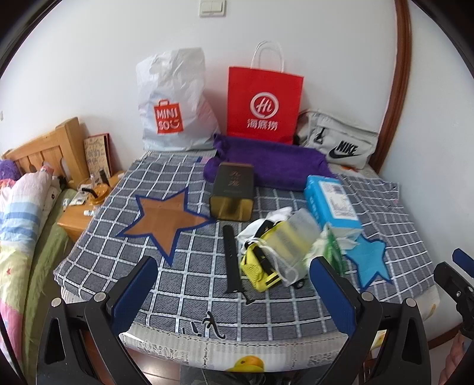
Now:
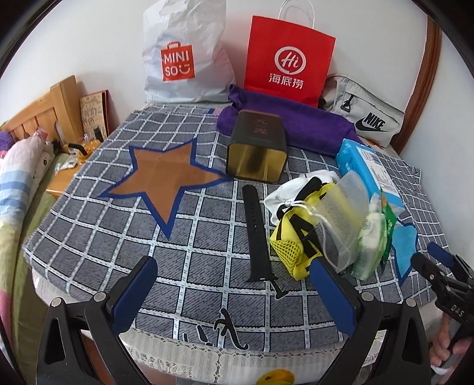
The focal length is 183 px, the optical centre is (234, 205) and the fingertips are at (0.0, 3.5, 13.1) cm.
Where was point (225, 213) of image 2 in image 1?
[209, 247]
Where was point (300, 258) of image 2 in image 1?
[260, 276]
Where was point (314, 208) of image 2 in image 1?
[264, 242]
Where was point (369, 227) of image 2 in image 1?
[312, 251]
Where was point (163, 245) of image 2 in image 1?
[167, 271]
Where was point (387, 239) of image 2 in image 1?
[332, 258]
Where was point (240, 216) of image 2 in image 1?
[220, 248]
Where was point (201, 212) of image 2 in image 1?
[192, 247]
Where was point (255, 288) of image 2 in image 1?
[230, 297]
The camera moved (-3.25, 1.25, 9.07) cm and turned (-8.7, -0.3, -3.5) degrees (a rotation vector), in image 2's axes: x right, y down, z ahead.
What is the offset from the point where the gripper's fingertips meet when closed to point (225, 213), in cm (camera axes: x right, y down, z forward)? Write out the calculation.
Match in image 1: (209, 247)
Lens distortion: small
With the camera's turn undone = (209, 247) rotated by (8.7, 0.3, 3.5) degrees = (209, 217)
Disparity in x = 209 - 225 = -16 px
Pixels from centre = 209 - 234 = -25 px
Depth = (focal length * move right - pixels from centre * move ahead) / disparity = (183 * (-3.25) - (-25) * 9.07) / (-16) = (-594.75 - (-226.75)) / (-16) = -368 / (-16) = 23.0 cm
Right of the camera = (x - centre x) * depth / focal length = (225 - 234) * 23.0 / 183 = -1.1 cm
Down from the camera = (y - centre y) * depth / focal length = (213 - 205) * 23.0 / 183 = 1.0 cm
Offset = (right, down, depth) - fingertips = (-1.1, 1.0, 23.0) - (0.0, 3.5, 13.1) = (-1.1, -2.5, 9.9) cm
Between the fingers? no
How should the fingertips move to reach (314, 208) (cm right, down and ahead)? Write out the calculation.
Match in image 1: (264, 242)
Lens distortion: too large to triangulate
Estimated depth: about 15.7 cm
Right of the camera: about 7.4 cm
Down from the camera: about 0.3 cm
Offset = (right, down, depth) - fingertips = (7.4, 0.3, 15.7) - (0.0, 3.5, 13.1) = (7.4, -3.2, 2.6) cm
Between the fingers? no
